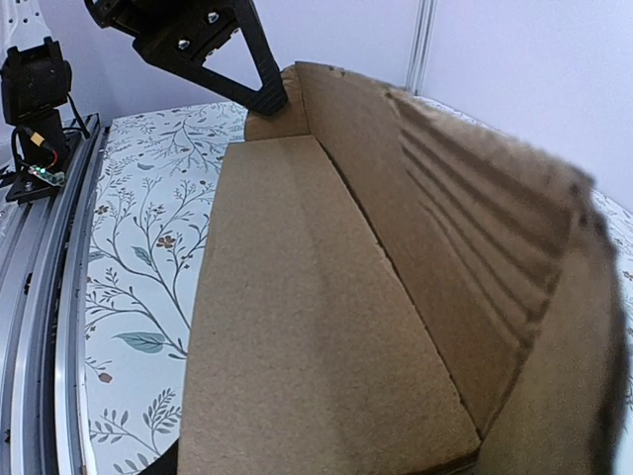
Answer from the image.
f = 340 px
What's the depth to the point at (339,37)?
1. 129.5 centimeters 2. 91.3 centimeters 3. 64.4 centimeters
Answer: 3. 64.4 centimeters
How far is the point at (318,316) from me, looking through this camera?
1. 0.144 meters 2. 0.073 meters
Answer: 2. 0.073 meters
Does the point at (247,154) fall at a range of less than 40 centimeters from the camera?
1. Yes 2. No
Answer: 1. Yes
